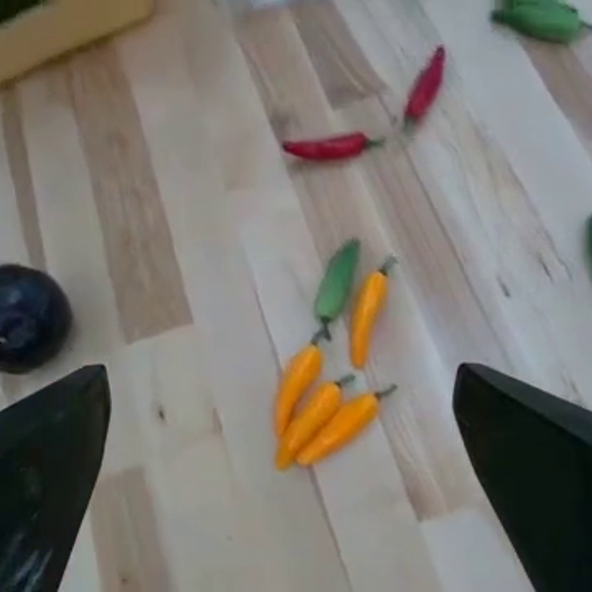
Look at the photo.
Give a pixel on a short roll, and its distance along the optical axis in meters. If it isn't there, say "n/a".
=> n/a
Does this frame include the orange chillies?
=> Yes.
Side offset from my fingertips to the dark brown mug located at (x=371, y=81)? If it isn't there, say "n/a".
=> n/a
